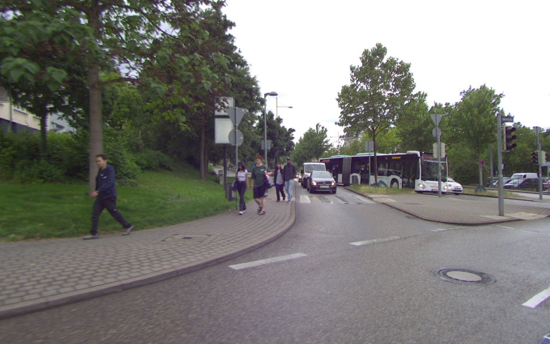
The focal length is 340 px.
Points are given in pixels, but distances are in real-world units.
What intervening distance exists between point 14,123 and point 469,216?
3635 cm

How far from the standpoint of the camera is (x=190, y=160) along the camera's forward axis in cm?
4678

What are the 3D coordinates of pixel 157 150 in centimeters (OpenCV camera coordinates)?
(-1111, -199, 3240)

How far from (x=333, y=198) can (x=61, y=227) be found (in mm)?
12732

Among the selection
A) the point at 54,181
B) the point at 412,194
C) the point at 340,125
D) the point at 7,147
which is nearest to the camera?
the point at 7,147

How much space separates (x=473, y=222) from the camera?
9.76 m

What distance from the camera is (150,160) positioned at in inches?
895

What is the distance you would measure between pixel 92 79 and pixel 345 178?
26.1 metres

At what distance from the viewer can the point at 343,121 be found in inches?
907

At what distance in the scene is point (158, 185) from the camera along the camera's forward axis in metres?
16.5

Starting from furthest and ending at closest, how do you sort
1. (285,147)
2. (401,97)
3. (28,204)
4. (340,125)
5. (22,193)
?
(285,147)
(340,125)
(401,97)
(22,193)
(28,204)

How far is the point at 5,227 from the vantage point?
6.74 meters

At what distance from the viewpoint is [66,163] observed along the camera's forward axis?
13331 mm

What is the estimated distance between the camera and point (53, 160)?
1530cm

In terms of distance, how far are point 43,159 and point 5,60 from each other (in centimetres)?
868

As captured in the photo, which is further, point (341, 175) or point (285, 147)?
point (285, 147)

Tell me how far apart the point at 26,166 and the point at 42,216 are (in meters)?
6.50

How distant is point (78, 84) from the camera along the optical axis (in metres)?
12.7

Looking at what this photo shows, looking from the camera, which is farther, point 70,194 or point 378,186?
point 378,186

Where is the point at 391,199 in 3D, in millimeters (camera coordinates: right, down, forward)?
(5724, 1278, 16617)

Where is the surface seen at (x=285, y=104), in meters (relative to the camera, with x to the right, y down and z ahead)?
(1.58, -9.42, 49.25)

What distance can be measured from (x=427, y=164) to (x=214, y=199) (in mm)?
17265

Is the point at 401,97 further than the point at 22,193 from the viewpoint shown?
Yes
